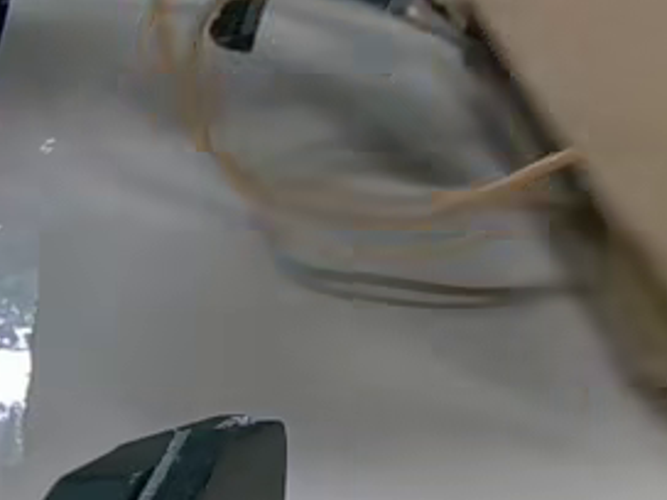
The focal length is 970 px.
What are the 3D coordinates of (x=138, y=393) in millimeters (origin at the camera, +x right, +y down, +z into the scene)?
(-48, 37, 251)

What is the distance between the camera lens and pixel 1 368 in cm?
26.2

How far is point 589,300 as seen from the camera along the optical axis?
0.861ft

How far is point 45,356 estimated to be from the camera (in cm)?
26.4

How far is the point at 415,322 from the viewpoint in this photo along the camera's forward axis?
260mm

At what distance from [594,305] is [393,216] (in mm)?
67

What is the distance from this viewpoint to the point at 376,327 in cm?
26.0

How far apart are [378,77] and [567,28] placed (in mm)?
89

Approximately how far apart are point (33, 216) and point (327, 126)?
0.311 ft

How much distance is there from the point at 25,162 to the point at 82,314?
7.5 centimetres

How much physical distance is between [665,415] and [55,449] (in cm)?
14.8

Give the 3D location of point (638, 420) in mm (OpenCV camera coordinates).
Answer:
(75, 42, 228)

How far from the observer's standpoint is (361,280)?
0.274m

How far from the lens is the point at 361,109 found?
0.337m

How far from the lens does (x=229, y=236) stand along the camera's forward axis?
291 millimetres

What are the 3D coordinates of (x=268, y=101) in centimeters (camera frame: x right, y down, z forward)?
(-2.1, -4.9, 34.3)

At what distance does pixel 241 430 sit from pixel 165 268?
0.201 m

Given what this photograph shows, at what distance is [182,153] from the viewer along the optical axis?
1.060 feet
